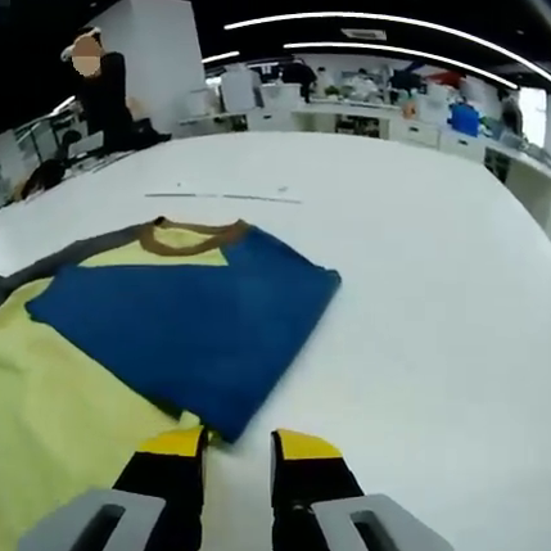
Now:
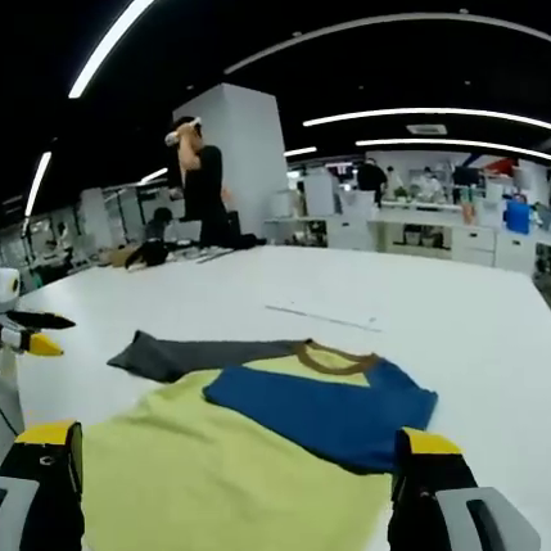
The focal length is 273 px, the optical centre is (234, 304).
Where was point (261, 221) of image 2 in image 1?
[175, 123]
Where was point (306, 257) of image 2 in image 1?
[214, 143]
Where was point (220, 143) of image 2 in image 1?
[124, 50]
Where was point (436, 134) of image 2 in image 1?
[373, 39]
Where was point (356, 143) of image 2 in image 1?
[283, 45]
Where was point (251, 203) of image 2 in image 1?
[164, 110]
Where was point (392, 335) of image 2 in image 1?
[311, 205]
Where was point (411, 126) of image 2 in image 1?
[346, 30]
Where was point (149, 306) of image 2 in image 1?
[30, 230]
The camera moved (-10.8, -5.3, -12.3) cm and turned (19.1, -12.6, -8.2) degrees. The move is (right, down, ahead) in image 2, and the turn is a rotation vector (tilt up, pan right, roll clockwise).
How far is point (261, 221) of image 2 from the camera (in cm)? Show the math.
Same point in image 1: (175, 123)
Lens distortion: too large to triangulate
Estimated depth ≈ 309.6 cm
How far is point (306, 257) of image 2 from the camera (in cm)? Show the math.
Same point in image 1: (214, 143)
Lens distortion: too large to triangulate
Estimated depth ≈ 100.7 cm
